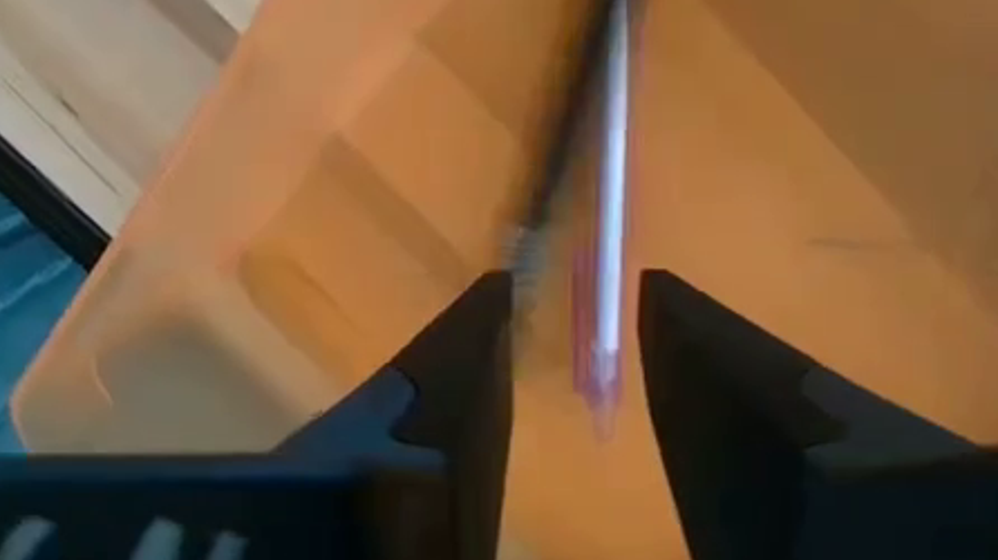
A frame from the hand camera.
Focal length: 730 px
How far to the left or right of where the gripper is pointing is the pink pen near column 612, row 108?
right by 0.4 inches
